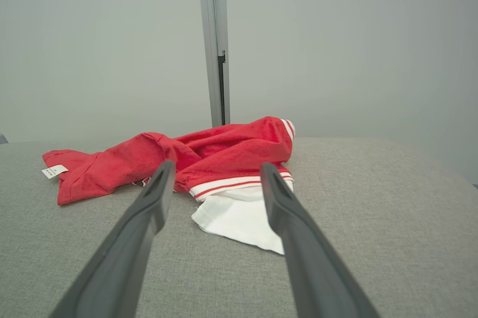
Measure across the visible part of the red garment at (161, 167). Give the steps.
Physical size: about 34.0 cm
Endpoints: (60, 181), (291, 151)
Size in the image = sqrt((291 - 60)^2 + (181 - 151)^2) = 233 px
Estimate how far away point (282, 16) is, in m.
0.553
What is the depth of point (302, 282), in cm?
6.3
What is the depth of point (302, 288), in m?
0.062
